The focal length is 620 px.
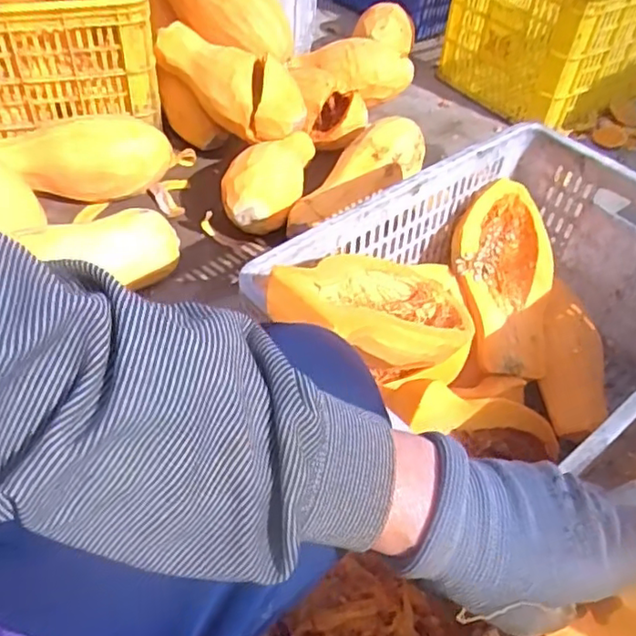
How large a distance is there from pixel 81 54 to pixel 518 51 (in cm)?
94.7

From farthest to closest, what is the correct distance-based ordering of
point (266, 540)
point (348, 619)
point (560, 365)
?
point (560, 365), point (348, 619), point (266, 540)

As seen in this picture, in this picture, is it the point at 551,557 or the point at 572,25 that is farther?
the point at 572,25

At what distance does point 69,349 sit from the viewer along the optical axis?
21.3cm

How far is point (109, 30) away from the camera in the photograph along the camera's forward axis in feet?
3.334

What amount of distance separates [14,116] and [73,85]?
0.376ft

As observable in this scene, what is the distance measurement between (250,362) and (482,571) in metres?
0.136

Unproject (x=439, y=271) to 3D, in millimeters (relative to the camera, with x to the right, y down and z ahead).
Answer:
(160, -62, 816)

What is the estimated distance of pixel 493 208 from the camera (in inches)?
34.24

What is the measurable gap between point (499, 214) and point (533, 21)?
0.721 meters

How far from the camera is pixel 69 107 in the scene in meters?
1.091

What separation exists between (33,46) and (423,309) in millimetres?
771

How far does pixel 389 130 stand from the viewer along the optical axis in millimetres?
1089

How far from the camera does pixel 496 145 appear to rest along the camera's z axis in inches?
33.13

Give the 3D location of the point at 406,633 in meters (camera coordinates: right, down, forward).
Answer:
(0.077, 0.274, 0.538)

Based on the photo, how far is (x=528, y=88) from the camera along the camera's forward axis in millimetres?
1427

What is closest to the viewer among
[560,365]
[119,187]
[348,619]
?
[348,619]

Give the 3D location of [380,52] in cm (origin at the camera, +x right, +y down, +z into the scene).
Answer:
(13.4, -57.2, 133.4)

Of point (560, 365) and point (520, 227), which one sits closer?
point (560, 365)

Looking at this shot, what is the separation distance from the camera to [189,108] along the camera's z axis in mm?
1159

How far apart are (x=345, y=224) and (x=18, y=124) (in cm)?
70.2

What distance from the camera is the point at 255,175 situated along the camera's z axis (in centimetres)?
99.7
